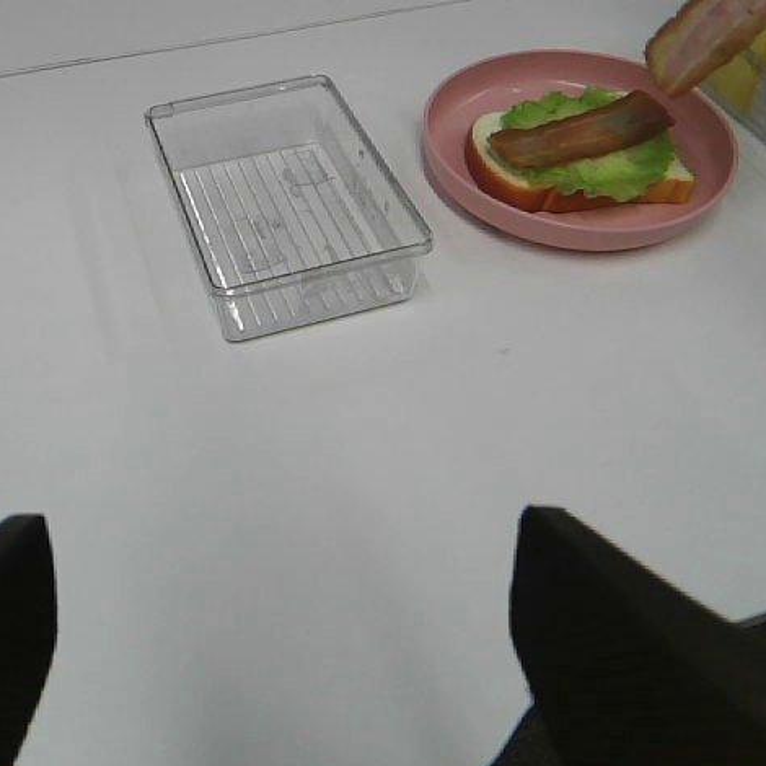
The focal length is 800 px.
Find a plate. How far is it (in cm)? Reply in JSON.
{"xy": [506, 80], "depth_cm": 62.6}
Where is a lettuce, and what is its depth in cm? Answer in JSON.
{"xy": [621, 175], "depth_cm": 53.0}
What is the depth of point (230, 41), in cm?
69.5
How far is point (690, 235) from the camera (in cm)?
53.3
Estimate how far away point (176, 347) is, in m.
0.472
